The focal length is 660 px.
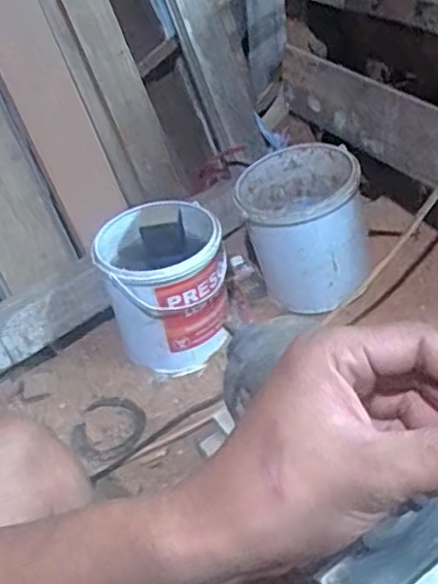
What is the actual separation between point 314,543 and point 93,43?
992mm

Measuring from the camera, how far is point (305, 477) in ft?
0.770

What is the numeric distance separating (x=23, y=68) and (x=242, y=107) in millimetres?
377

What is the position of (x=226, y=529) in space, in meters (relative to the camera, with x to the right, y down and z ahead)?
(0.003, 0.087, 0.242)

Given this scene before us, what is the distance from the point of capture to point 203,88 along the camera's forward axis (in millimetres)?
1178

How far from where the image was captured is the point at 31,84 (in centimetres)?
104.2

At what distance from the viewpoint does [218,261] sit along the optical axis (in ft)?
3.032

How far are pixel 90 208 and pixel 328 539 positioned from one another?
0.964 m

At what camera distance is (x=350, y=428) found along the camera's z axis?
0.806 feet

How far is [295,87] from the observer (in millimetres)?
1094

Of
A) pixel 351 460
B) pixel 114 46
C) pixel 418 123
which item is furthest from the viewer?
pixel 114 46

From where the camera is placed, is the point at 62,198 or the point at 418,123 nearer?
the point at 418,123

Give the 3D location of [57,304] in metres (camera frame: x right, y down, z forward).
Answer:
(-0.248, 0.019, 1.012)

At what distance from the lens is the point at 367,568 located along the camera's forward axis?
0.622 m

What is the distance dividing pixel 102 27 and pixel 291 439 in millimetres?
969

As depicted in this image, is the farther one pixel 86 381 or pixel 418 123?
pixel 86 381

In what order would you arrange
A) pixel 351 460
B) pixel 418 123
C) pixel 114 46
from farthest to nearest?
pixel 114 46 > pixel 418 123 > pixel 351 460

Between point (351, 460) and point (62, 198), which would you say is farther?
point (62, 198)

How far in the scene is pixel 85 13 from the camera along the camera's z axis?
103.8cm

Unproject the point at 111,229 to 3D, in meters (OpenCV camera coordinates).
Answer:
(-0.160, -0.095, 0.984)

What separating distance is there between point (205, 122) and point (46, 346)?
0.521m

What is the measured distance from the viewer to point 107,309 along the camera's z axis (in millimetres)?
1044

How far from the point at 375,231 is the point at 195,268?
346 millimetres
